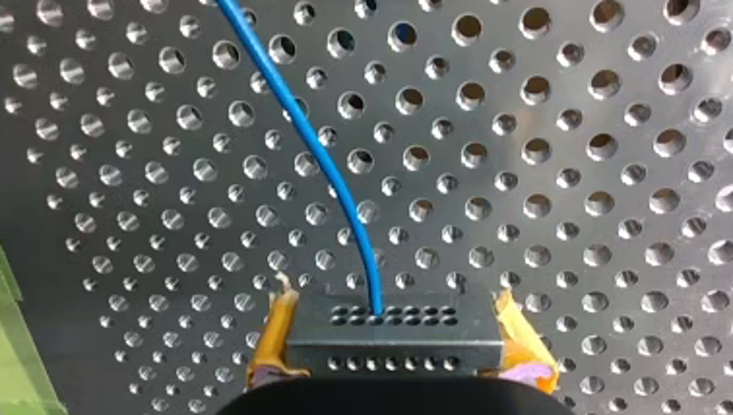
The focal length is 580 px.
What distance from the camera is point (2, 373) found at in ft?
0.989

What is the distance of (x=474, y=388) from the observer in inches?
3.16

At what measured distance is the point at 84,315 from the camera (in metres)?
0.271

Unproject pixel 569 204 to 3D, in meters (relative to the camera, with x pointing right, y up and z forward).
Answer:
(0.069, 0.001, 0.198)

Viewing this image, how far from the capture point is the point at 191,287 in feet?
0.820

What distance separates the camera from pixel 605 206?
0.200 metres

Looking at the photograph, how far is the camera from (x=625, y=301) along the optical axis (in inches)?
8.29

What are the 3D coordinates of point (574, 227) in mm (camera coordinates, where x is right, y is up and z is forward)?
(74, -7, 204)

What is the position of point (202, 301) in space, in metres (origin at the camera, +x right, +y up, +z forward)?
(-0.072, -0.041, 0.256)

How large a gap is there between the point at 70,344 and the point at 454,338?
0.776 feet

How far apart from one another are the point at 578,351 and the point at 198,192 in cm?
16.0

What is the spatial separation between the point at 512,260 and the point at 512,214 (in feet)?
0.063

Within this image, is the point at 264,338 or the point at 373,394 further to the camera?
the point at 264,338

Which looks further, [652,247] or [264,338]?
[652,247]

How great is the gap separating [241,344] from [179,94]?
112 millimetres

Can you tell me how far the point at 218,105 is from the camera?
8.24 inches

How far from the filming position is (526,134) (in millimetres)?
191

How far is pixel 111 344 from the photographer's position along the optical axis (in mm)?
275

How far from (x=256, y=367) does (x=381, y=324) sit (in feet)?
0.084

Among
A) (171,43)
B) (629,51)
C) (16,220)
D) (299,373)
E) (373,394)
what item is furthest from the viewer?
(16,220)

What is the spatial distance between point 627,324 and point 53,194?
0.232 metres

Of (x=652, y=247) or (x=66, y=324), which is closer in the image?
(x=652, y=247)

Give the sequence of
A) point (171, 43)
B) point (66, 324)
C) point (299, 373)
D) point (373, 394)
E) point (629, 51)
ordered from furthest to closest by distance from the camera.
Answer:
point (66, 324) → point (171, 43) → point (629, 51) → point (299, 373) → point (373, 394)
